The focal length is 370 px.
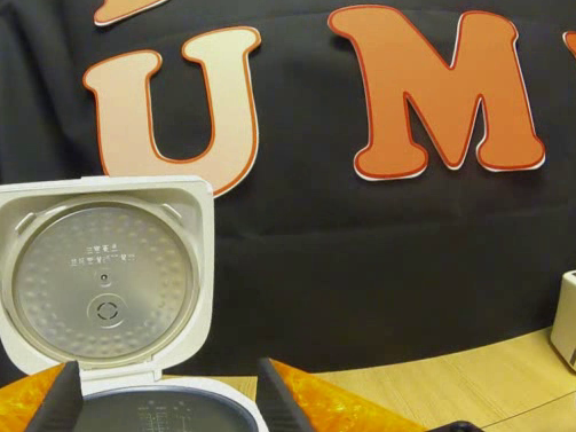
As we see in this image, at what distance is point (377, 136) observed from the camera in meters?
0.529

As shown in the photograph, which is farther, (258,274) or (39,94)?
(39,94)

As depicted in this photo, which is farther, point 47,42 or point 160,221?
point 47,42

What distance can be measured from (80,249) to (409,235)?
0.468 metres

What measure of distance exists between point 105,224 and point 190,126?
0.296 m

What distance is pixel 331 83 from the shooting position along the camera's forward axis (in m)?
0.525

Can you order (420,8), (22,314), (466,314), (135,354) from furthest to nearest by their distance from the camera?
(466,314)
(420,8)
(135,354)
(22,314)

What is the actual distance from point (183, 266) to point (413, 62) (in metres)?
0.476

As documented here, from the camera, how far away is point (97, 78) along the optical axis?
570mm

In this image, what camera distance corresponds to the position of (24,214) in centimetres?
26.9

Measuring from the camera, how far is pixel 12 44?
0.628m

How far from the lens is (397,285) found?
0.587m

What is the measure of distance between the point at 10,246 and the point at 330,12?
1.932 ft

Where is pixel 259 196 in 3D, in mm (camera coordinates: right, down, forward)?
(-43, -33, 555)

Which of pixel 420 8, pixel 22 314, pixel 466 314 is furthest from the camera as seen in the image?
pixel 466 314

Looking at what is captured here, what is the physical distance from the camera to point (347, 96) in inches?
20.75

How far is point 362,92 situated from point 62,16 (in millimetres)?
693

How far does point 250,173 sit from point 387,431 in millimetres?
488

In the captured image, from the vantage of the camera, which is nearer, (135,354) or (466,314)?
(135,354)

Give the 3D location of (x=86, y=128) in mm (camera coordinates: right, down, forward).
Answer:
(-382, -198, 613)

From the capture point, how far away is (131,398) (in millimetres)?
336

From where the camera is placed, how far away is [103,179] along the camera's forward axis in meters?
0.317

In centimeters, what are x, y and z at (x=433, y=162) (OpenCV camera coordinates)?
(23.0, -8.9, 53.1)
